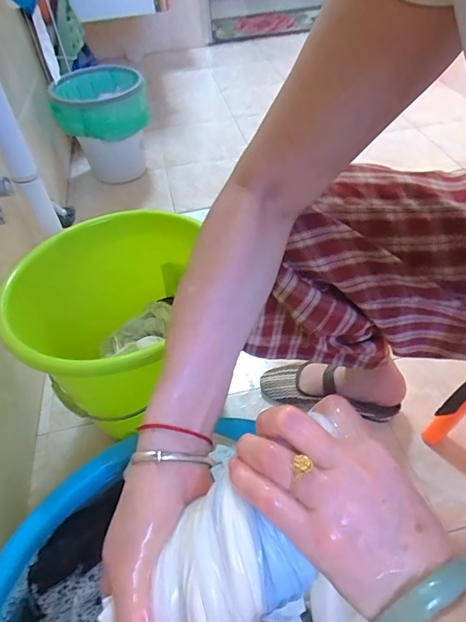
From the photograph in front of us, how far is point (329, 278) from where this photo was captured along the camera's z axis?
42.3cm

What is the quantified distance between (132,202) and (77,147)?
25.0cm

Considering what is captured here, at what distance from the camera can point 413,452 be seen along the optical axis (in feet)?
2.21

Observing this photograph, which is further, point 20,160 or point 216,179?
point 216,179

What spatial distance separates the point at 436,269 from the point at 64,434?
64.8 cm

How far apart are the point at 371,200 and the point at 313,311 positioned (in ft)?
0.43

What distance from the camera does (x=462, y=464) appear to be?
64.6 centimetres

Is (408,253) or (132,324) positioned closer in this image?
(408,253)

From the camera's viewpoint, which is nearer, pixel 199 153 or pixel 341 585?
pixel 341 585

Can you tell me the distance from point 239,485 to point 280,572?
0.158 feet

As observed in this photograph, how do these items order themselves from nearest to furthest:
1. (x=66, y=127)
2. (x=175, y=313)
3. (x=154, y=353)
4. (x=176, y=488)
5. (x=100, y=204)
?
(x=176, y=488) < (x=175, y=313) < (x=154, y=353) < (x=66, y=127) < (x=100, y=204)

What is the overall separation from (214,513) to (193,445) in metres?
0.05

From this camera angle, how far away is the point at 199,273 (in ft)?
0.98

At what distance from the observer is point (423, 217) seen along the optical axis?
1.287 feet

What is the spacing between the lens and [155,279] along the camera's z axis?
0.73 metres

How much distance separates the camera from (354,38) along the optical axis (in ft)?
0.76

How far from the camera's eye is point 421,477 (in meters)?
0.64

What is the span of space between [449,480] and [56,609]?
0.57 meters

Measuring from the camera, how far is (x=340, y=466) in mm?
211

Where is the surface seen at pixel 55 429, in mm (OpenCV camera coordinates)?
(-321, 216, 729)

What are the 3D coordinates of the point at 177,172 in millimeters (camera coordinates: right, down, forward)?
(-176, -440, 1272)

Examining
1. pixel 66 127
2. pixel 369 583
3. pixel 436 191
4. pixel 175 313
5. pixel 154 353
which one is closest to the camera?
pixel 369 583

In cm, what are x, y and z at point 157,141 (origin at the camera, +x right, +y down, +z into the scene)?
(-25.0, -56.5, 133.9)
